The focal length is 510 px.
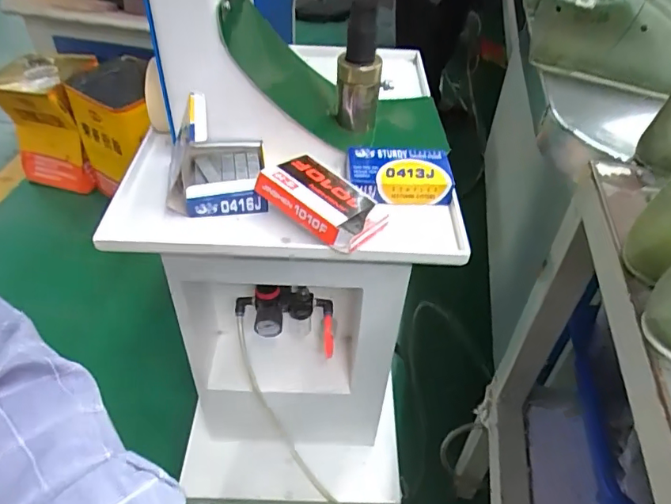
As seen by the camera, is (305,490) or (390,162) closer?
(390,162)

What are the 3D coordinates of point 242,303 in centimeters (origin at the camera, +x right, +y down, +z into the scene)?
(-14.1, 7.7, 77.7)

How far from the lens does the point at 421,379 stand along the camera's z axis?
131.0cm

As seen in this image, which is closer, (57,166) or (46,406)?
(46,406)

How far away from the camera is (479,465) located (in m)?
0.89

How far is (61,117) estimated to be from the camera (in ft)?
4.43

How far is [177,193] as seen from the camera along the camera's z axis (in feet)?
1.87

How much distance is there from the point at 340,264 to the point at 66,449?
1.286ft

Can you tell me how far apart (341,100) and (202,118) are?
0.17 metres

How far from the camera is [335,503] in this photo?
86.2cm

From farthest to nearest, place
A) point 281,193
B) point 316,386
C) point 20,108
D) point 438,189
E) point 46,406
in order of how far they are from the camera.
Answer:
point 20,108, point 316,386, point 438,189, point 281,193, point 46,406

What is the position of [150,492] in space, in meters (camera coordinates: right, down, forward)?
(-0.091, 0.118, 0.251)

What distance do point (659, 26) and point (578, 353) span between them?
41.9 centimetres

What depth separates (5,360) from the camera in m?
0.25

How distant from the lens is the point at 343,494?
2.827 feet

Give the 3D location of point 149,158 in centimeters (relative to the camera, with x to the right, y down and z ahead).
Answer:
(-22.7, -11.4, 62.5)

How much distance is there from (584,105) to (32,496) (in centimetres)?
65.3

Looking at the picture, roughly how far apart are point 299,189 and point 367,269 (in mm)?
144

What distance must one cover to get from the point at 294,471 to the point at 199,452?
0.580 feet

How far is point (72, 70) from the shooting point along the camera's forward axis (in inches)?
58.16

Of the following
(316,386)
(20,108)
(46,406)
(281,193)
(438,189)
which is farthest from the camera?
(20,108)

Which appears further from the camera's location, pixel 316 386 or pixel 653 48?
pixel 316 386

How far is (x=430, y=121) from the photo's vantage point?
752mm
